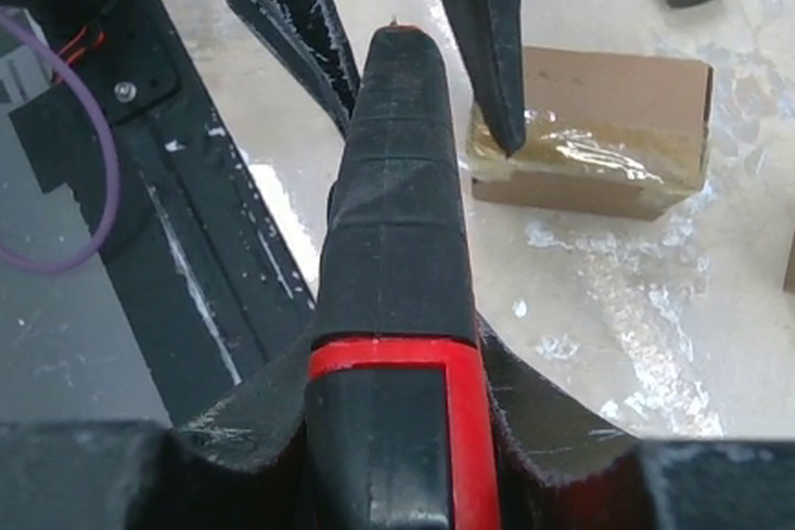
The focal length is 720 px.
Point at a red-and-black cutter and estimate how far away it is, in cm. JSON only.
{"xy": [397, 395], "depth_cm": 7.5}
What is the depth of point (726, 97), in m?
0.439
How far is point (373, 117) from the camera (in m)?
0.126
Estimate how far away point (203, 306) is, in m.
0.448
